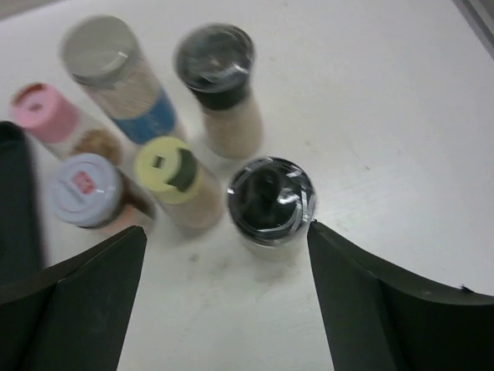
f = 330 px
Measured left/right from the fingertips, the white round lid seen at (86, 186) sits 117 mm to the left.
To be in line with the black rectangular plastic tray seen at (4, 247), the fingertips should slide 255 mm to the left.
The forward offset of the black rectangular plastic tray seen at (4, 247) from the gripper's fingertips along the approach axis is 107 mm.
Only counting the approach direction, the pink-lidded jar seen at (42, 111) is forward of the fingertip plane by 158 mm.
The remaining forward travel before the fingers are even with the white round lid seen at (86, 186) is 95 mm.
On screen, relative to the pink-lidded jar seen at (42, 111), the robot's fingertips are lower.
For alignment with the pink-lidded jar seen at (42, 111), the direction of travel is left.
